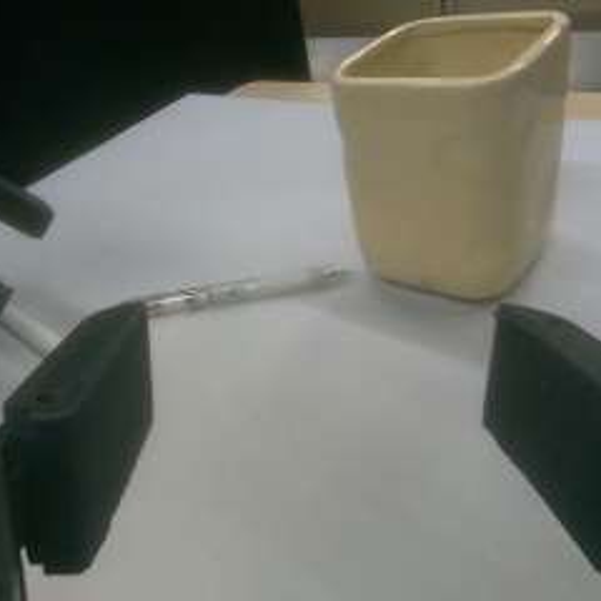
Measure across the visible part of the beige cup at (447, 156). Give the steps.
Physical span ~ 9.8 cm
Endpoints: (344, 156), (559, 156)
Span in pixels = 559 - 344 = 215 px
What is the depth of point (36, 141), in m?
1.238
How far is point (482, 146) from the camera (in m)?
0.210
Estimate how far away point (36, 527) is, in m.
0.069
